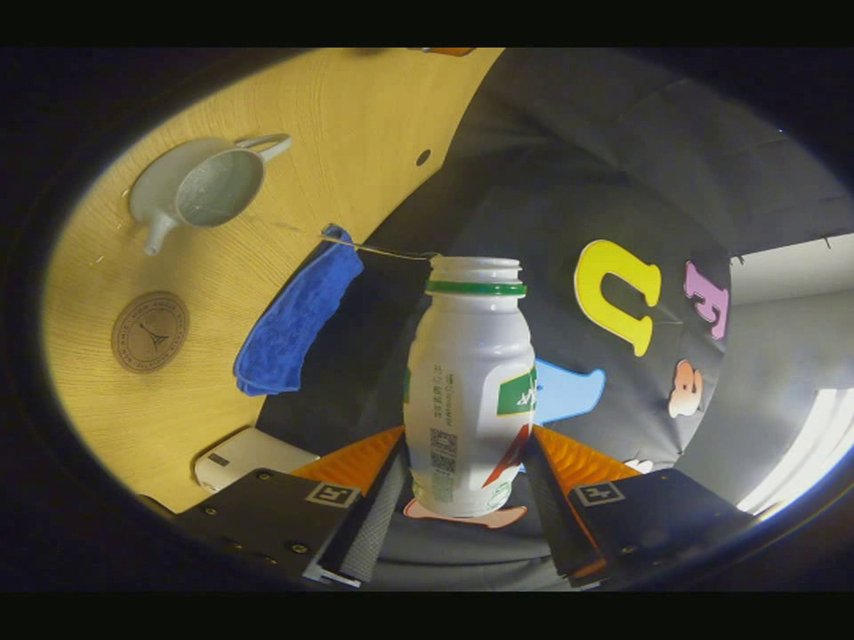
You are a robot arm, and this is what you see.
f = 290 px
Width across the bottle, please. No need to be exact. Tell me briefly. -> My estimate is 5 cm.
